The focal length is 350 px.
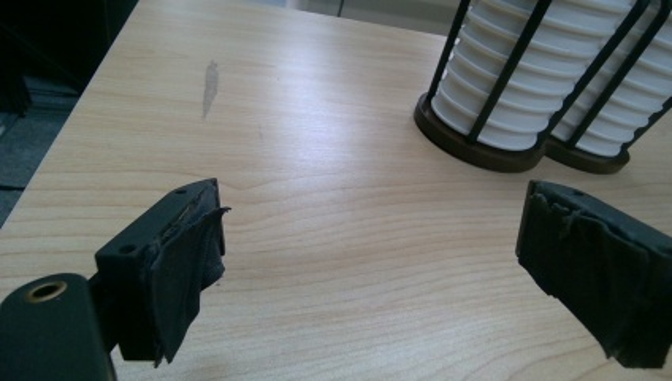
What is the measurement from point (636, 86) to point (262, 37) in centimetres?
32.4

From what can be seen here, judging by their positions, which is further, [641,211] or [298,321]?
[641,211]

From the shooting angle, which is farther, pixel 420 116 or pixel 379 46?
pixel 379 46

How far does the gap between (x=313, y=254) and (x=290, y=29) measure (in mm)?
323

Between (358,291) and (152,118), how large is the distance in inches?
6.39

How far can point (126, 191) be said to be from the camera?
162 mm

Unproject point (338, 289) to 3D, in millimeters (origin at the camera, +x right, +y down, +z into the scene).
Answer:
(1, 42, 147)

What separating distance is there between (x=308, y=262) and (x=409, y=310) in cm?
4.9

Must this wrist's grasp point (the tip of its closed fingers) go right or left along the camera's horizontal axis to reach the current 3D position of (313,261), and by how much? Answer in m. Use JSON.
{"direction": "left", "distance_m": 0.020}

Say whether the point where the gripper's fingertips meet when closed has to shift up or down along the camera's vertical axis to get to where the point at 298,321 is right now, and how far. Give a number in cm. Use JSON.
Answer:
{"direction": "down", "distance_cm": 4.3}

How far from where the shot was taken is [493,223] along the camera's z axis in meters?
0.206

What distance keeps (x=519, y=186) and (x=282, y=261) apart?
0.182 m

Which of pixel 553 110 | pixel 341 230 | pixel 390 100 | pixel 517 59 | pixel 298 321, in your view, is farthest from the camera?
pixel 390 100

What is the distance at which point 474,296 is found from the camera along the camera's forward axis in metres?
0.161

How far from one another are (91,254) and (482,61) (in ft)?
0.793

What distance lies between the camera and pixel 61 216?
0.144m

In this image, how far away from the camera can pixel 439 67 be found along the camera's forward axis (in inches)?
10.77

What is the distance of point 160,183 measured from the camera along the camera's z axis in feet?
0.561

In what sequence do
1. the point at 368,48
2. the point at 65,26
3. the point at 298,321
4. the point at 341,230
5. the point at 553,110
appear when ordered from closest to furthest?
the point at 298,321, the point at 341,230, the point at 553,110, the point at 368,48, the point at 65,26

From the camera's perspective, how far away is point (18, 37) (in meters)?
1.045

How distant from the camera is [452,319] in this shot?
0.148 meters

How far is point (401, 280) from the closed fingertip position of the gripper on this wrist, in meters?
0.060

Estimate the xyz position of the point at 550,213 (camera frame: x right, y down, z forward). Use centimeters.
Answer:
(5.2, 0.6, 8.3)

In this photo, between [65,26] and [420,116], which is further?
[65,26]

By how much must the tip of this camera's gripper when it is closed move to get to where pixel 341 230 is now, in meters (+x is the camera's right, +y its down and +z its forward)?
(-0.007, 0.013, 0.060)

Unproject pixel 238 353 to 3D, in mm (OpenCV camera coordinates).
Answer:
(-34, 57, 119)

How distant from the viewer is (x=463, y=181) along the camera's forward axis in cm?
23.3
